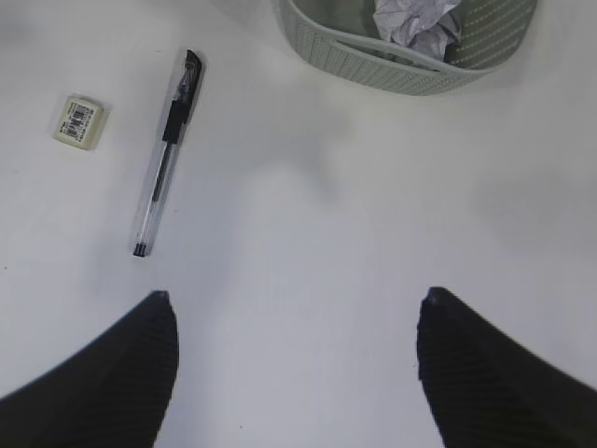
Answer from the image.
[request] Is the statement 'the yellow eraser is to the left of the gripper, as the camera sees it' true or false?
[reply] true
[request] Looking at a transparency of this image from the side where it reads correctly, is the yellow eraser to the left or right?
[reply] left
